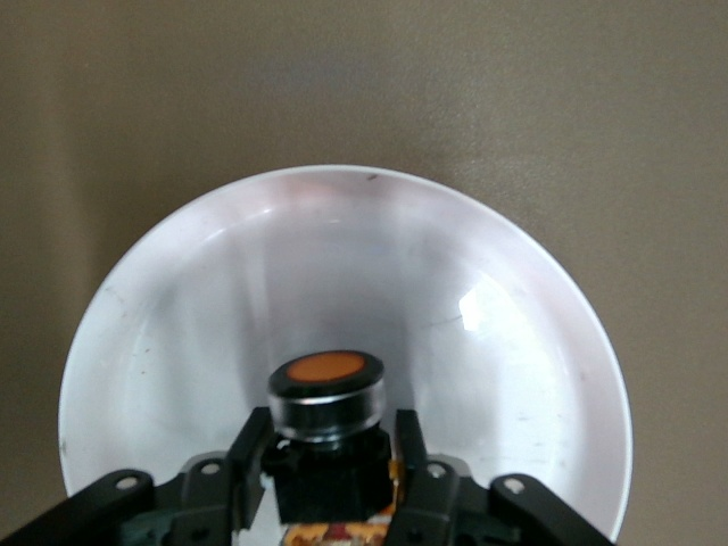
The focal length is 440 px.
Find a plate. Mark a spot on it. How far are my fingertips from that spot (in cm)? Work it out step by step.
Where the fingertips would meet: at (337, 435), depth ≈ 16.4 cm
Plate: at (287, 264), depth ≈ 15.0 cm
Forward = object depth - fingertip depth = 15.0 - 16.4 = -1.4 cm
Right of the fingertips ≈ -1.6 cm
Down from the fingertips ≈ -6.3 cm
Distance = √(forward² + right² + down²) = √((-1.4)² + (-1.6)² + (-6.3)²) = 6.6 cm
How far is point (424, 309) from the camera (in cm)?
15.1
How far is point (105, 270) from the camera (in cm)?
15.8
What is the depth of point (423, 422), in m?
0.156
